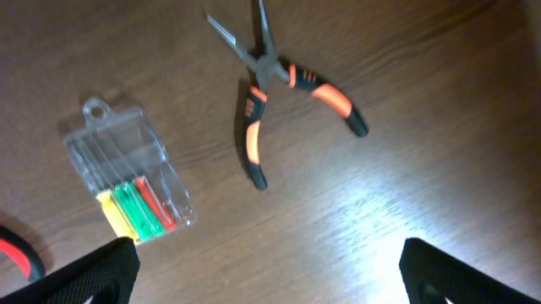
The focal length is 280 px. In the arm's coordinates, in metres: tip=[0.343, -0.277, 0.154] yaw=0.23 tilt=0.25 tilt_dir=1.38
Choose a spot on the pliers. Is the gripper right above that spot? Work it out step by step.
Pliers: at (303, 80)
Where the gripper would land: (251, 157)
Error right in the image ≈ 0.043 m
Error up in the image ≈ 0.065 m
Image right, in the arm's axes = (cos(yaw), sin(yaw)) = (cos(0.23), sin(0.23)) = (0.974, 0.228)
Image up, in the arm's axes = (-sin(yaw), cos(yaw)) = (-0.228, 0.974)
Move = error right * image right + error up * image up = 0.043 * (0.974, 0.228) + 0.065 * (-0.228, 0.974) = (0.027, 0.073) m
Target = tip + move = (0.343, -0.277) + (0.027, 0.073) = (0.370, -0.204) m
Distance to move = sqrt(0.027^2 + 0.073^2) = 0.078 m
Lined up (within 0.02 m)? 0.078 >= 0.02, so no
